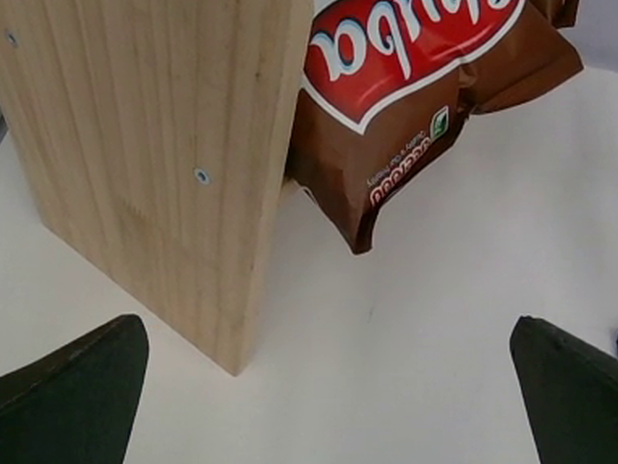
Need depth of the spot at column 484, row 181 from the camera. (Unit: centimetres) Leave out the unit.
60.9
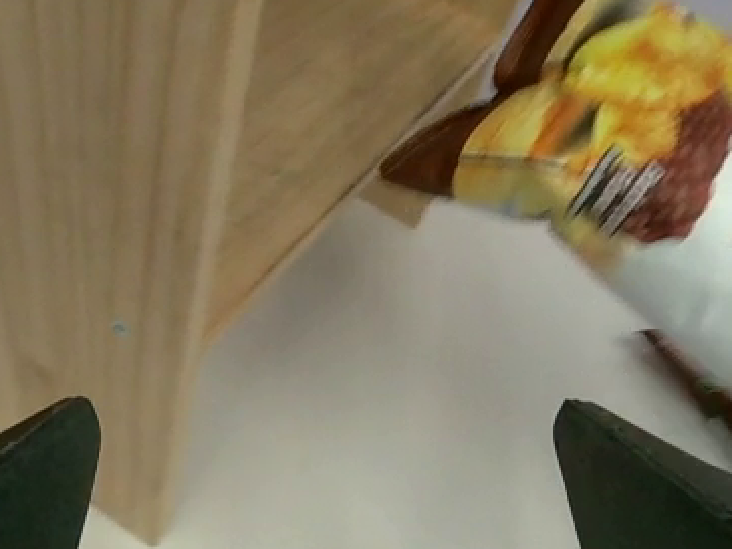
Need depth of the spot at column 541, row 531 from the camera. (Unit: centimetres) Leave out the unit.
57.5
